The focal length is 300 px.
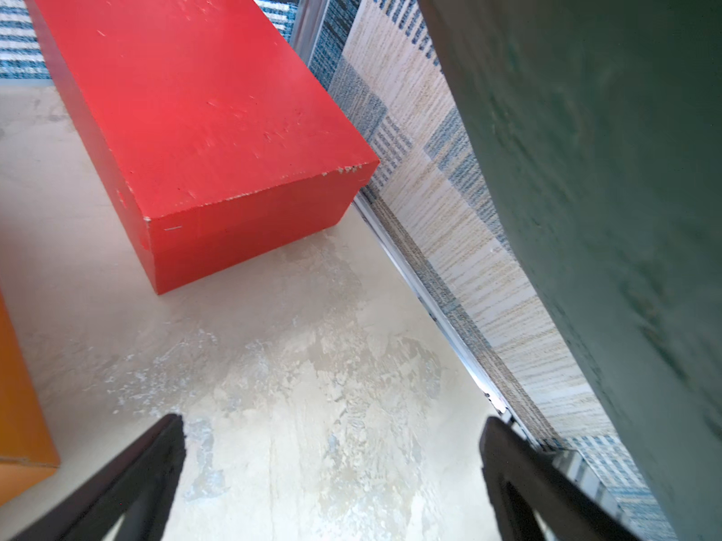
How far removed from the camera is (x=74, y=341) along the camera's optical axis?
229mm

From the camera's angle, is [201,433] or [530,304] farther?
[530,304]

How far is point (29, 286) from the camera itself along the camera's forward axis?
0.230m

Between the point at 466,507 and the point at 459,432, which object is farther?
the point at 459,432

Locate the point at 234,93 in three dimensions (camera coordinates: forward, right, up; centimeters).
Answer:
(29.1, -12.8, 16.7)

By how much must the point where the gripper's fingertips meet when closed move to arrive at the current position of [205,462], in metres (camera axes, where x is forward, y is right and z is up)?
(0.142, -0.118, -0.097)

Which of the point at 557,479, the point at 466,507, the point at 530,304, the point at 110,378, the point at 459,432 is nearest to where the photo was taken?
the point at 557,479

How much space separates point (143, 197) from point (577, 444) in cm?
56.5

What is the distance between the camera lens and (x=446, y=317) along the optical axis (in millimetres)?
524

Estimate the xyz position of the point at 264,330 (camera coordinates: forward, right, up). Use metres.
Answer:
(0.311, -0.102, -0.059)

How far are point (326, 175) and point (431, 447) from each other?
294 millimetres

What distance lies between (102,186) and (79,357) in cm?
17.2

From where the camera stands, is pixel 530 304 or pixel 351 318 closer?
pixel 351 318

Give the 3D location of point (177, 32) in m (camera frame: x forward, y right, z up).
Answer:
(0.291, -0.190, 0.231)

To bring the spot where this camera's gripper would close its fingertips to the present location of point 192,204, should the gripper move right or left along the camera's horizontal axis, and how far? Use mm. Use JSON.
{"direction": "left", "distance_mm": 115}

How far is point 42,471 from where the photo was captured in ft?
0.574

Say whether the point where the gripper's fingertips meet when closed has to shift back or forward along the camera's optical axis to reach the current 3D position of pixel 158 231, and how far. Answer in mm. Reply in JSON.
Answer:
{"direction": "forward", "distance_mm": 108}

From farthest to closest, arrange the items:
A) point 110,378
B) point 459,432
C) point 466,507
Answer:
point 459,432 → point 466,507 → point 110,378

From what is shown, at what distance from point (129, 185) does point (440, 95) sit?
37.9cm

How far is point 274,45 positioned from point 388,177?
243mm

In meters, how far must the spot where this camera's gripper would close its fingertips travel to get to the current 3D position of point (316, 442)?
0.220

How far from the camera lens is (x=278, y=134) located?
291 millimetres

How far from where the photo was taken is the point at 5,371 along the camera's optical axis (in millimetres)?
169

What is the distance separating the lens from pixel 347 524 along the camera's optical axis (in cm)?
26.9

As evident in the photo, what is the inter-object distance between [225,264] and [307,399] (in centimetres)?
15.6

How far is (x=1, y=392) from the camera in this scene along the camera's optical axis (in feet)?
0.500

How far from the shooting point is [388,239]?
1.705 feet
